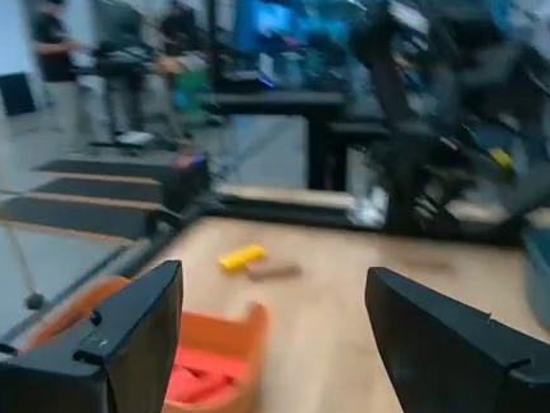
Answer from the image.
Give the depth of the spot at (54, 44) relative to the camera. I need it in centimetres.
around 389.3 centimetres

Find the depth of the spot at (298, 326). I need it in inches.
around 19.6 inches

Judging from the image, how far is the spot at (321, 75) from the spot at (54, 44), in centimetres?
around 353.3 centimetres

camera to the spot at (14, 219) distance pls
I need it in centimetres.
around 285.7 centimetres

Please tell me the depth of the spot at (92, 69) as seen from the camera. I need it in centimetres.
around 399.4 centimetres

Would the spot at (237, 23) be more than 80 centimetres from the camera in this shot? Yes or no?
yes

